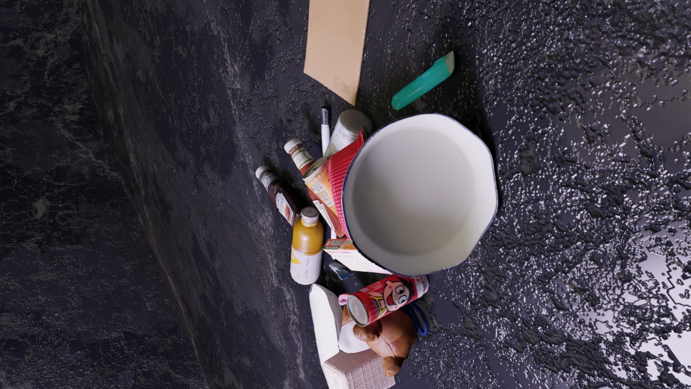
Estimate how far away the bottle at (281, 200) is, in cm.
112.7
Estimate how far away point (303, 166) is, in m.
0.90
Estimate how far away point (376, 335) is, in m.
0.83
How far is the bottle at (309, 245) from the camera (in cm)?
106.5
